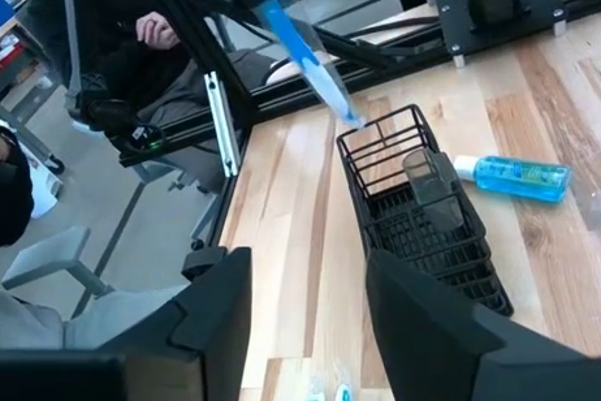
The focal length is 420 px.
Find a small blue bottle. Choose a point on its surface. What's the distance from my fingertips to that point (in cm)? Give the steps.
Where the fingertips would meet: at (311, 265), depth ~ 10.9 cm
Small blue bottle: at (507, 176), depth ~ 36.1 cm
Ahead = object depth - fingertip depth = 36.1 - 10.9 = 25.2 cm
Right of the fingertips ~ 19.4 cm
Down from the fingertips ~ -3.3 cm
Total distance = sqrt(ahead**2 + right**2 + down**2) = sqrt(25.2**2 + 19.4**2 + (-3.3)**2) = 32.0 cm
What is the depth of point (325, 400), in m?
0.328
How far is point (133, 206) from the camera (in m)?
2.425
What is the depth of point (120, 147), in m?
0.760
